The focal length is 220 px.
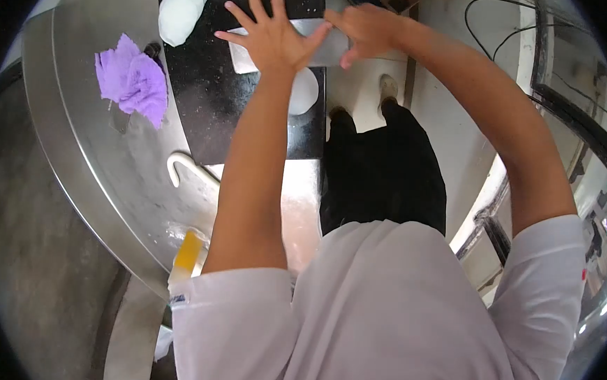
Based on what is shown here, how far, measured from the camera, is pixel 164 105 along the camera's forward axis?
387mm

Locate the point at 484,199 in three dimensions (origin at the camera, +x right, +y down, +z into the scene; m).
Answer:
(0.618, 0.027, 0.538)

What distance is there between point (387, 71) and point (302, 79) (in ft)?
3.10

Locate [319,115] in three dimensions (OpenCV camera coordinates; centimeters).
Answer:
(3.1, -14.5, 40.4)

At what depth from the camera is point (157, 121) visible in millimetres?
412

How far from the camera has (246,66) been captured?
12.75 inches

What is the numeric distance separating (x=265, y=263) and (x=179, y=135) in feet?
1.38

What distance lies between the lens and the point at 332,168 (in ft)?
2.18

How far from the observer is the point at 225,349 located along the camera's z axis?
0.12 m

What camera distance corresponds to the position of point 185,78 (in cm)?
33.6

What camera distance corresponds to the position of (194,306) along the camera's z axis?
0.14 metres

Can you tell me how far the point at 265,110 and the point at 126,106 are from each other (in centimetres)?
38.4

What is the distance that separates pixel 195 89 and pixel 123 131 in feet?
0.98

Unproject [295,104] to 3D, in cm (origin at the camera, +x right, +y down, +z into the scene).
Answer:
(-1.6, -16.2, 38.6)

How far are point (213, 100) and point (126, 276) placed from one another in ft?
4.96

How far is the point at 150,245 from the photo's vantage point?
0.79m

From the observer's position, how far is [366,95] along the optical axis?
1158mm
